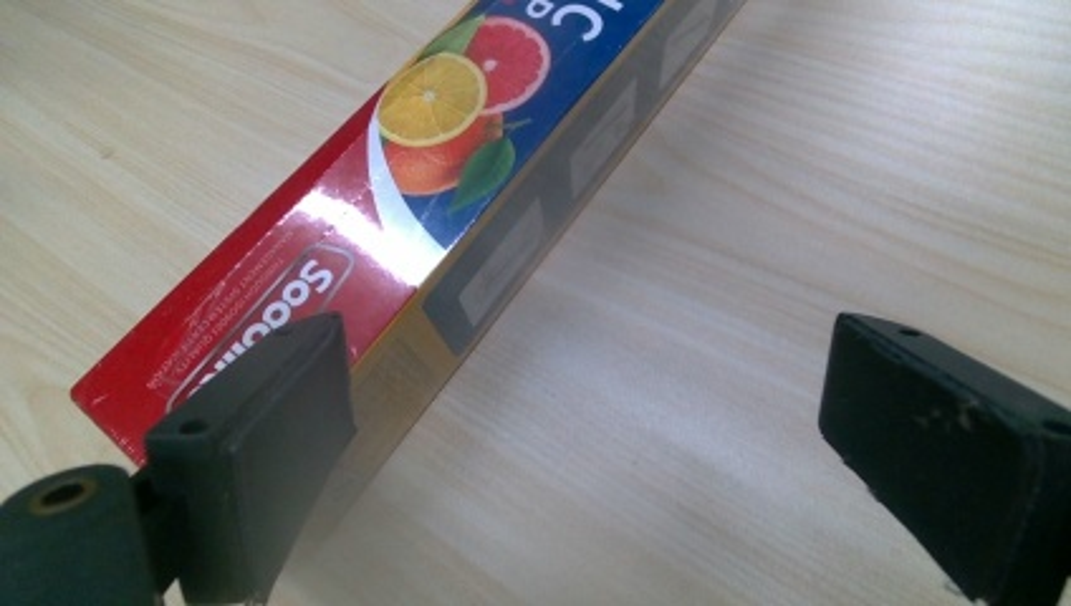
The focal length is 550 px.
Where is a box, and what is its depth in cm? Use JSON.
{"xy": [400, 236], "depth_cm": 12.7}
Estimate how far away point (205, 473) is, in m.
0.06
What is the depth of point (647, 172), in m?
0.19
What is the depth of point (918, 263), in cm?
16.9
